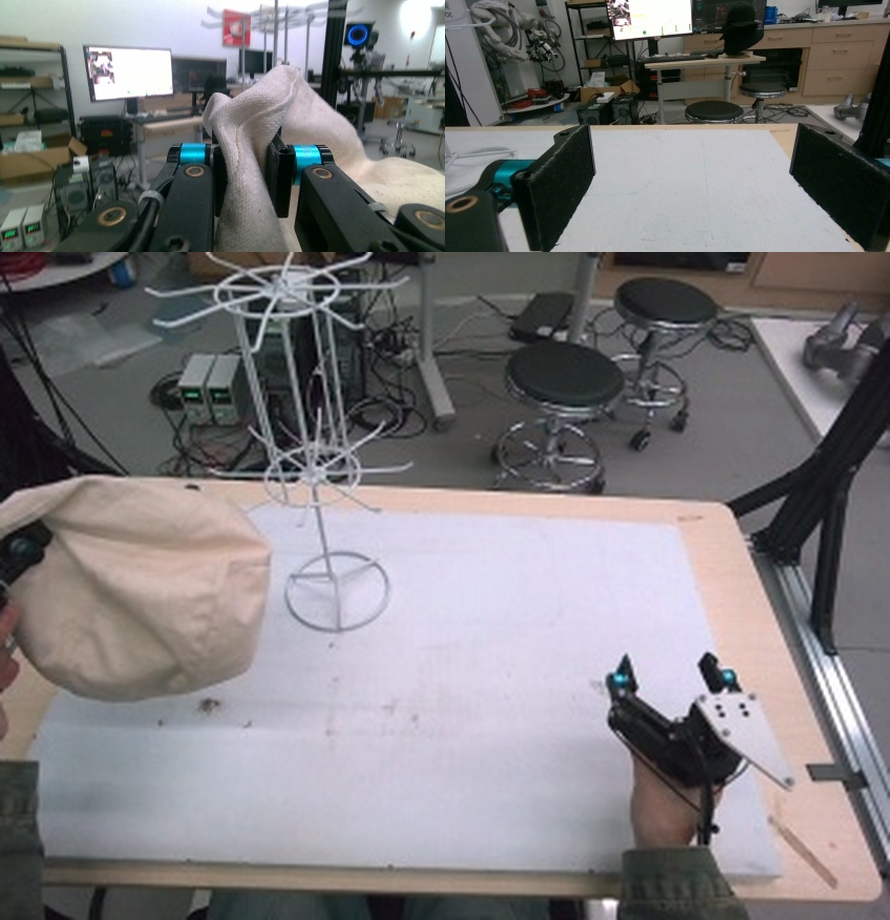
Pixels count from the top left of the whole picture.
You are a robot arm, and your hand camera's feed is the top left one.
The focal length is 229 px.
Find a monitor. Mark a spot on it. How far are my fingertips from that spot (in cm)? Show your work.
Where the fingertips would meet: at (242, 140), depth ~ 11.4 cm
Monitor: at (128, 71), depth ~ 163.5 cm
Ahead = object depth - fingertip depth = 163.5 - 11.4 = 152.1 cm
Right of the fingertips ~ -68.6 cm
Down from the fingertips ~ -39.6 cm
Distance = sqrt(ahead**2 + right**2 + down**2) = sqrt(152.1**2 + (-68.6)**2 + (-39.6)**2) = 171.5 cm
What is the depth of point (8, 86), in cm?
222.8
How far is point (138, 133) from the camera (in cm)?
183.9
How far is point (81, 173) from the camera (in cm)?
140.3
